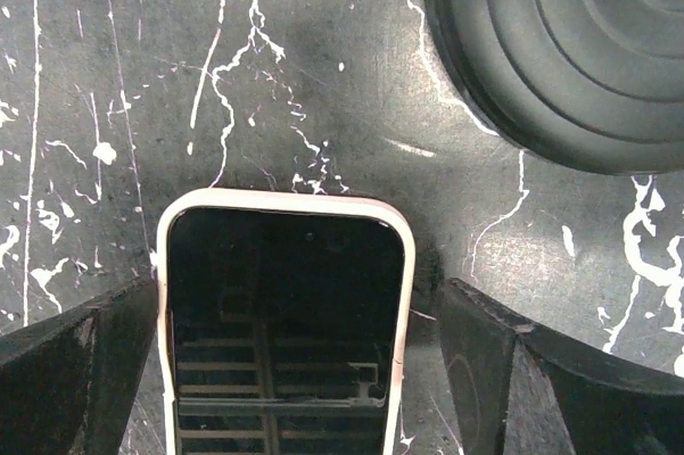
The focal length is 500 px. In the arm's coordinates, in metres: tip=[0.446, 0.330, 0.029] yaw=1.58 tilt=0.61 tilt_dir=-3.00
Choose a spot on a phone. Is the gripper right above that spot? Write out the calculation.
Phone: at (288, 264)
Spot straight below the gripper: (294, 288)
Gap right in the image: about -0.002 m
Gap up in the image: about 0.008 m
Image right, in the arm's axes = (cos(yaw), sin(yaw)) = (cos(1.58), sin(1.58)) = (-0.009, 1.000)
Image up, in the arm's axes = (-sin(yaw), cos(yaw)) = (-1.000, -0.009)
Move = gap right * image right + gap up * image up = -0.002 * (-0.009, 1.000) + 0.008 * (-1.000, -0.009) = (-0.008, -0.002) m
Goal = tip + move = (0.446, 0.330) + (-0.008, -0.002) = (0.438, 0.328) m
Distance to move = sqrt((-0.008)^2 + (-0.002)^2) = 0.008 m
Lined up (within 0.02 m)? 0.008 < 0.02, so yes
